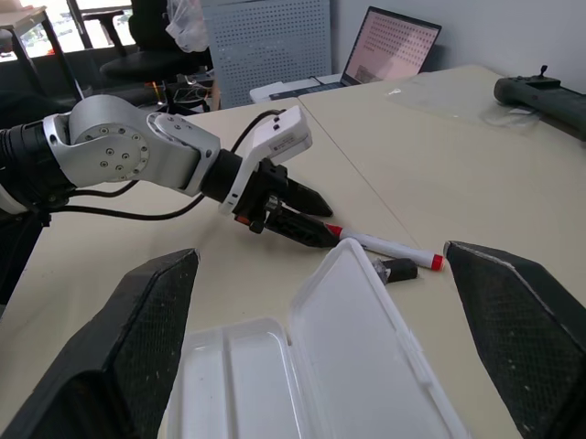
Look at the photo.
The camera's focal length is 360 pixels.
**Looking at this photo, is the spot at pixel (122, 340) farther from the camera than the spot at pixel (487, 301)? Reply YES or NO.**
NO.

**how far behind the spot at pixel (60, 203), depth-wise, is the spot at pixel (333, 214)?**
It's 120 mm farther away.

**How distant is the spot at pixel (122, 340) from the spot at pixel (333, 214)?**
Best guess: 385 mm.

